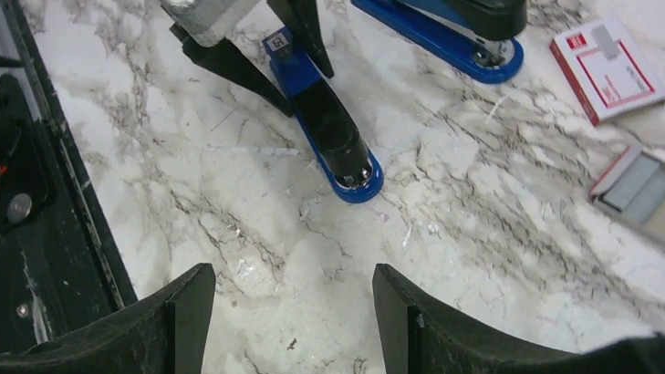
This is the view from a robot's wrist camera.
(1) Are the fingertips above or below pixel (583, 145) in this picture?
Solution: below
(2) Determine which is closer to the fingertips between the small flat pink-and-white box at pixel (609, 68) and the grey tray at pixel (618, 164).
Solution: grey tray
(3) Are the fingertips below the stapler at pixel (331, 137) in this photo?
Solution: yes
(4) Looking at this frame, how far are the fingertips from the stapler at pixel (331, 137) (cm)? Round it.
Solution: 11
